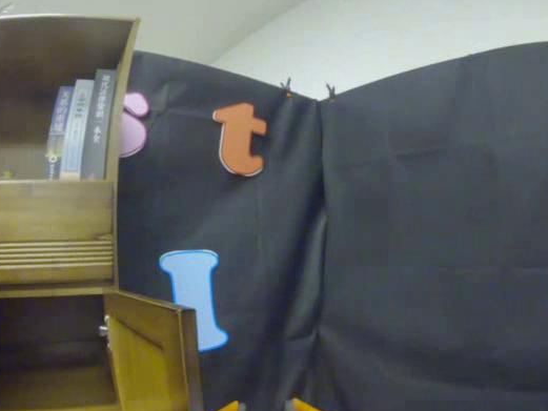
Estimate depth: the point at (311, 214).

Roughly 109.4 cm.

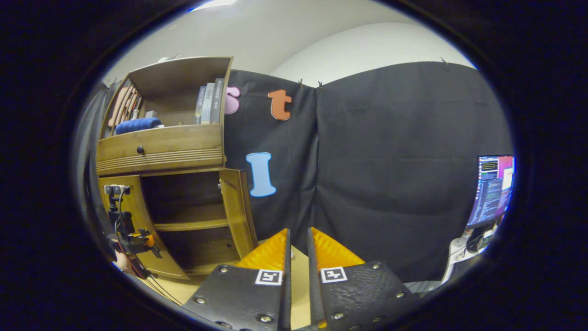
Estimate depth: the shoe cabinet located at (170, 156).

Roughly 31.8 cm.

